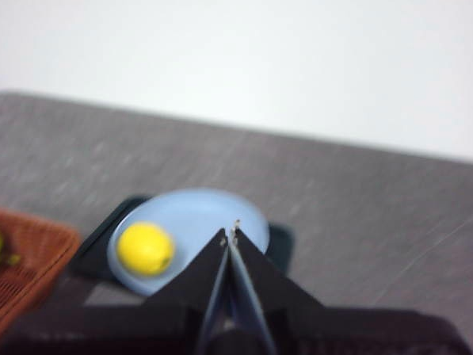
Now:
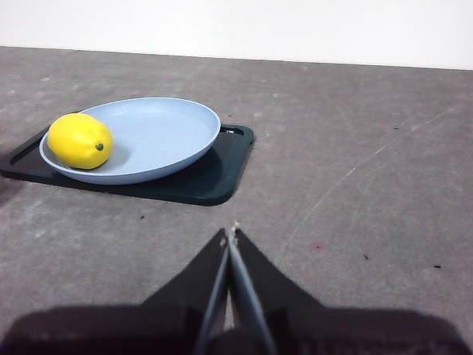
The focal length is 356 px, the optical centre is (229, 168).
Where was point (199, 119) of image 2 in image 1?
[245, 220]
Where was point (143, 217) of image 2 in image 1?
hidden
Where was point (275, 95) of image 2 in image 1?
[309, 185]
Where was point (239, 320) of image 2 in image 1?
on the gripper
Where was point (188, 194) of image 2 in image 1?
hidden
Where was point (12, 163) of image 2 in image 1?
[82, 258]
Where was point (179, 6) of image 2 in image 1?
[222, 83]
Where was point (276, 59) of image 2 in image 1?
[308, 136]
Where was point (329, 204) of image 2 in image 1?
hidden
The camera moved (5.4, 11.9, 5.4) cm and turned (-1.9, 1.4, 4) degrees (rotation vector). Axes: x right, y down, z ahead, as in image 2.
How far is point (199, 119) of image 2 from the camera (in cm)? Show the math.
In image 1: (245, 220)
Lens distortion: small
Without the rotation = (245, 220) rotated by (1.9, -1.4, -4) degrees = (239, 207)
Disparity in y = 207 - 119 = 88 px
Pixels from centre = 207 - 168 = 39 px
Depth = (focal length * move down - pixels from centre * move ahead) / disparity = (356 * 11.9 - 39 * 5.4) / 88 = (4236.4 - 210.6) / 88 = 4025.8 / 88 = 45.7 cm
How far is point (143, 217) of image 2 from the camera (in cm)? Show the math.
In image 1: hidden, so can't triangulate
Depth ~ 33.1 cm
